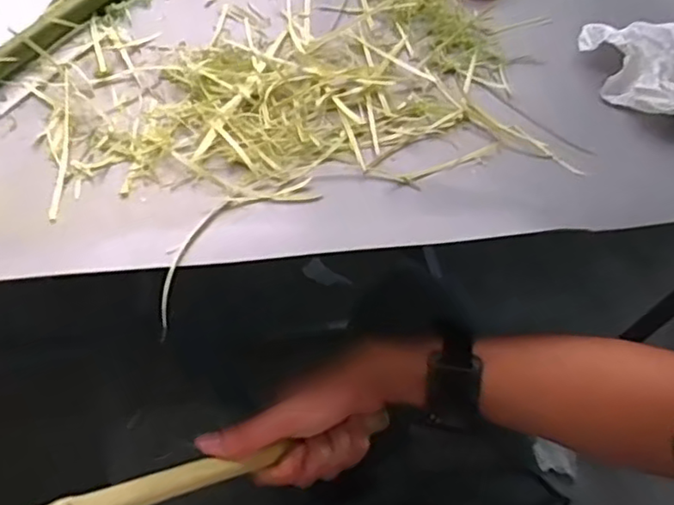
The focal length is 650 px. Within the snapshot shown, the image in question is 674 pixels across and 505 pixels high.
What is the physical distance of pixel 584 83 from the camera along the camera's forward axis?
1.826 ft

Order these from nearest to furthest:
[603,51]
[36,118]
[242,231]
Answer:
1. [242,231]
2. [36,118]
3. [603,51]

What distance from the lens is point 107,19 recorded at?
51.1cm

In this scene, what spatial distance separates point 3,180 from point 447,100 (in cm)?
32.8

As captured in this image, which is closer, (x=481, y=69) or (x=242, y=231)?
(x=242, y=231)

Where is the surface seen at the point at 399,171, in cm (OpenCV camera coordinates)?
(4.4, -5.9, 47.6)

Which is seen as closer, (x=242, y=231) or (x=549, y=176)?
(x=242, y=231)

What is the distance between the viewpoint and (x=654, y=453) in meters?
0.445

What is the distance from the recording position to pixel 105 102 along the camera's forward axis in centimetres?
46.6

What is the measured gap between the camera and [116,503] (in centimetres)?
41.2

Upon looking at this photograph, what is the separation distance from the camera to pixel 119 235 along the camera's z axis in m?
0.398

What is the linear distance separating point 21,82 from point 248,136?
17.5 centimetres

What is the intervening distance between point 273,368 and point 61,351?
0.393 metres

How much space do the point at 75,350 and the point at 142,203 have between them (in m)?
0.764

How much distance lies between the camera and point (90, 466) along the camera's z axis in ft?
3.458

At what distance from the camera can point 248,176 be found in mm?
439

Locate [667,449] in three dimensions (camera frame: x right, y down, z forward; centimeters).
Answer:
(20.8, 12.4, 44.1)

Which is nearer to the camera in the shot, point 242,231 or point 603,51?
point 242,231

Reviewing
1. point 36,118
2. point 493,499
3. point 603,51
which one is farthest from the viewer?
point 493,499

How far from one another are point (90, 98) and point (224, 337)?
0.543 metres

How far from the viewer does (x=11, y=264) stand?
0.374 meters

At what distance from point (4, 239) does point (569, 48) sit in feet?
1.518

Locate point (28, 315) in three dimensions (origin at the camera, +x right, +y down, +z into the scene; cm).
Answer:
(-52.6, 10.8, 108.4)
